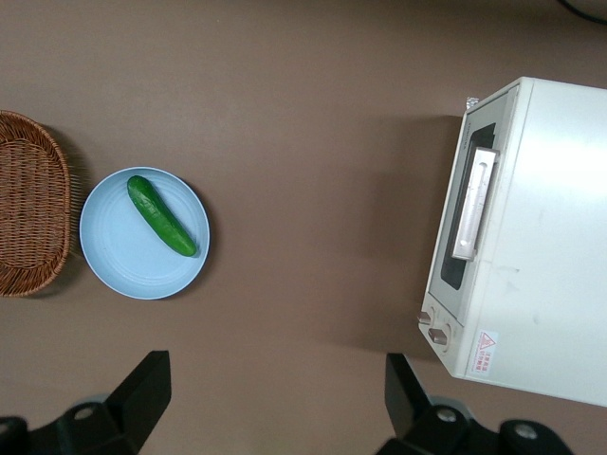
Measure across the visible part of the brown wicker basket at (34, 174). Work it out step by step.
True size: about 28.7 cm
Edges: (35, 122), (35, 291)
Size in pixels = 291 - 122 = 169 px
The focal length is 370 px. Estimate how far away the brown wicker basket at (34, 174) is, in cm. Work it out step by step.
Distance = focal length * true size / size in pixels = 370 * 28.7 / 169 = 62.8 cm
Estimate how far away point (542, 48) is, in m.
0.590
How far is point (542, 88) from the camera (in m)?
0.403
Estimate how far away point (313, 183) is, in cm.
62.5
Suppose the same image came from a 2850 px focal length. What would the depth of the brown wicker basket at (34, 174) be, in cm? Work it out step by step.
Distance = focal length * true size / size in pixels = 2850 * 28.7 / 169 = 484.0 cm
